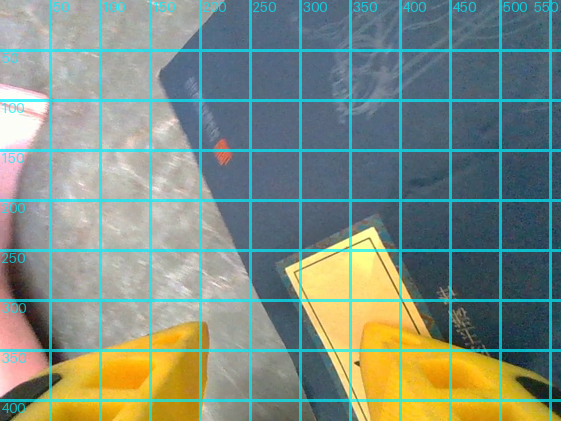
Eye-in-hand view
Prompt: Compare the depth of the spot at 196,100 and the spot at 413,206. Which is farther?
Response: The spot at 196,100.

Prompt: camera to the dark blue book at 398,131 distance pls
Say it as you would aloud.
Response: Nine centimetres.

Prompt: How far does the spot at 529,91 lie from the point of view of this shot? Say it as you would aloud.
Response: Seven centimetres.

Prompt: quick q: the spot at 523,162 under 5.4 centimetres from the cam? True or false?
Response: False.

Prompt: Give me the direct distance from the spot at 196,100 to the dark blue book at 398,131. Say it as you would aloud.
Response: Eight centimetres.

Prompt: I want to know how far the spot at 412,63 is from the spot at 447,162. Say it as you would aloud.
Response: Three centimetres.

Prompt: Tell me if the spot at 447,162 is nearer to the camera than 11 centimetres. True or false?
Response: True.

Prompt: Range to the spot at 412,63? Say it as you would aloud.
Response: Nine centimetres.

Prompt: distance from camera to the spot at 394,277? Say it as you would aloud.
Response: Nine centimetres.

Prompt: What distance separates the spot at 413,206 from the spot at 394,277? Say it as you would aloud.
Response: Two centimetres.

